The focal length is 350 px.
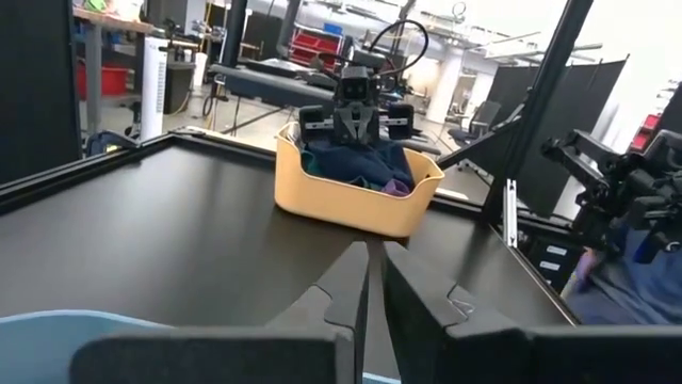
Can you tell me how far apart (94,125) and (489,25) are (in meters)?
4.87

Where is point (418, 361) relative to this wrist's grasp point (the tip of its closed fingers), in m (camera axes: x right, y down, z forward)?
(0.005, 0.014, -0.040)

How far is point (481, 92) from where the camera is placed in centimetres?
484.3

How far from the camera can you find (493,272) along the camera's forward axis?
554 mm

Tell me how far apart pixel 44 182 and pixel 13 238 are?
0.390ft

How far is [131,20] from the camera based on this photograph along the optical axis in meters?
2.40

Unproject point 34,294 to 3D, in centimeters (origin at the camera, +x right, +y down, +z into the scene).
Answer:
(-26.6, 8.6, 29.4)

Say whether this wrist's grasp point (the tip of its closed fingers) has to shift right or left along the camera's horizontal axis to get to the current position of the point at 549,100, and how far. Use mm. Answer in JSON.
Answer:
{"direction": "right", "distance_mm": 415}

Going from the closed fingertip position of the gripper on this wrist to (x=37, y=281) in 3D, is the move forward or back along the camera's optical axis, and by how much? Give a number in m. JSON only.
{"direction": "forward", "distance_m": 0.200}

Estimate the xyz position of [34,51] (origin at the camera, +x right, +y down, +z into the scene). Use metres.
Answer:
(-1.279, -0.594, 1.414)

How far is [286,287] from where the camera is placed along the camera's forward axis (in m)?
0.39

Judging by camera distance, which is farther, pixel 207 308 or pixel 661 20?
pixel 661 20

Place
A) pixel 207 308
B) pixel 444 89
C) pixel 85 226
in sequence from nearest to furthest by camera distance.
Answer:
1. pixel 207 308
2. pixel 85 226
3. pixel 444 89

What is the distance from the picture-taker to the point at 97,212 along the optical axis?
1.415 feet

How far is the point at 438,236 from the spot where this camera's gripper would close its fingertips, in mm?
559

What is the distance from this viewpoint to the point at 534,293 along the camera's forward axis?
0.52 m

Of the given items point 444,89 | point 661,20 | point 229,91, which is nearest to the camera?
point 229,91

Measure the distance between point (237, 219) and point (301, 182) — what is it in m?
0.11

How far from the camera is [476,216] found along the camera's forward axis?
2.615 feet

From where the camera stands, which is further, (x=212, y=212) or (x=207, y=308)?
(x=212, y=212)

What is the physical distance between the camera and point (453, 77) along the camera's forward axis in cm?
489.4

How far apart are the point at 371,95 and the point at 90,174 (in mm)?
450

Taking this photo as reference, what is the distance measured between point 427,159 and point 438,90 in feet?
15.56

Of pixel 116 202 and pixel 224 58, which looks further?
pixel 224 58

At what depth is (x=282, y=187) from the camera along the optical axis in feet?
1.87

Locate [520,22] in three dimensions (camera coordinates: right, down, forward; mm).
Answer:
(2411, -2354, 4666)

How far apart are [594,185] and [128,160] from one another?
3.209 feet
